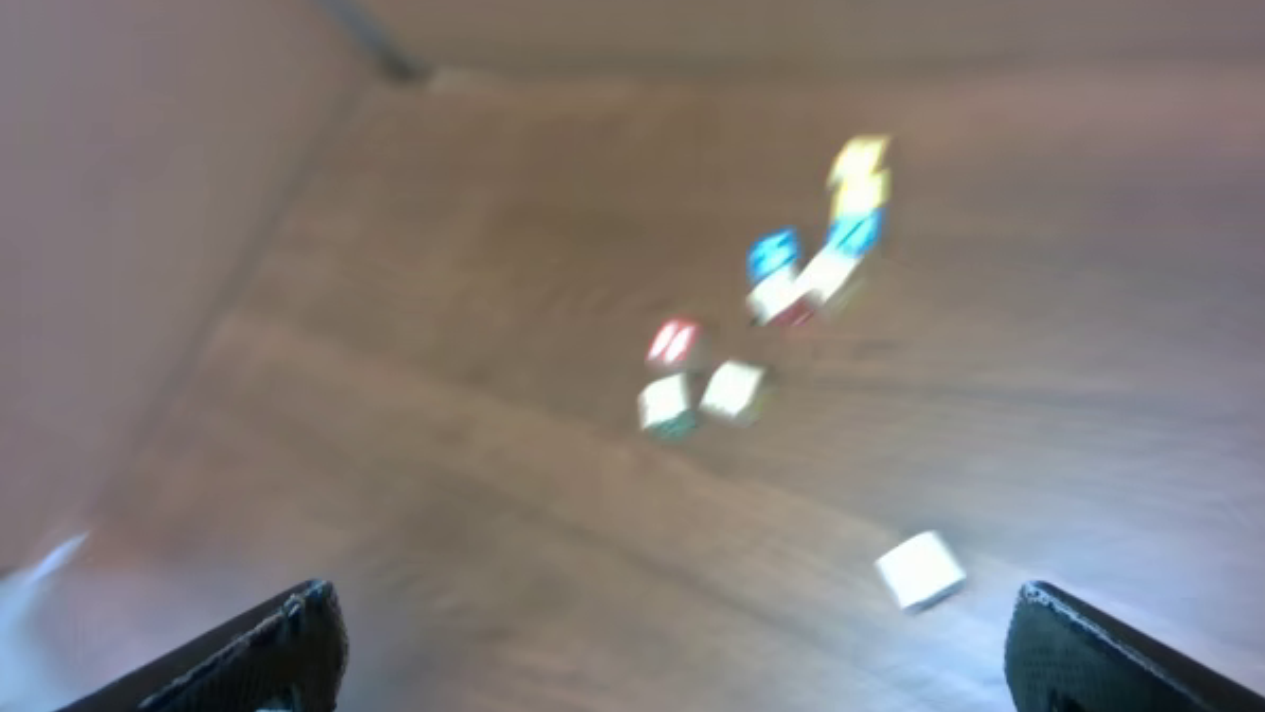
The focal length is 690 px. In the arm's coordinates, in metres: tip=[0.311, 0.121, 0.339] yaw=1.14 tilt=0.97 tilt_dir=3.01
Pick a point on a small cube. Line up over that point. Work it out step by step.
Small cube: pixel (920, 568)
Spot straight below the gripper: (921, 698)
Error right in the image: about 0.012 m
Error up in the image: about 0.065 m
Image right, in the arm's axes = (cos(yaw), sin(yaw)) = (cos(1.14), sin(1.14)) = (0.418, 0.909)
Image up, in the arm's axes = (-sin(yaw), cos(yaw)) = (-0.909, 0.418)
Move = error right * image right + error up * image up = 0.012 * (0.418, 0.909) + 0.065 * (-0.909, 0.418) = (-0.054, 0.038) m
New position = tip + move = (0.311, 0.121) + (-0.054, 0.038) = (0.257, 0.159) m
Length of the move = sqrt((-0.054)^2 + 0.038^2) = 0.066 m
Already lined up (within 0.02 m)? 0.066 >= 0.02, so no
